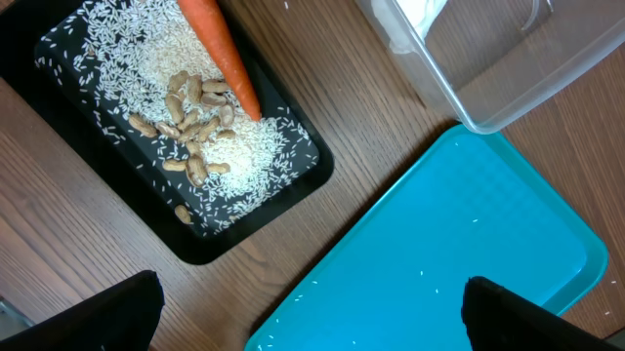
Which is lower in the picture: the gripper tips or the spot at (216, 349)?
the spot at (216, 349)
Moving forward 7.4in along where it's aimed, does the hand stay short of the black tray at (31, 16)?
yep
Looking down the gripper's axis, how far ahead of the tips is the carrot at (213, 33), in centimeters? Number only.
23.4
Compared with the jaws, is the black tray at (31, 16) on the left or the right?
left
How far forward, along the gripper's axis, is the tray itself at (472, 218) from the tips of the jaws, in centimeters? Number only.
24.9
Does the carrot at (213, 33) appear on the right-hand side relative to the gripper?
nope
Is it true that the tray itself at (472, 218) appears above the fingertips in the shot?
yep
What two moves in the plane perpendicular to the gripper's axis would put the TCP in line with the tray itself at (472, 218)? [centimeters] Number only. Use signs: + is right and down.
[19.2, 14.2]
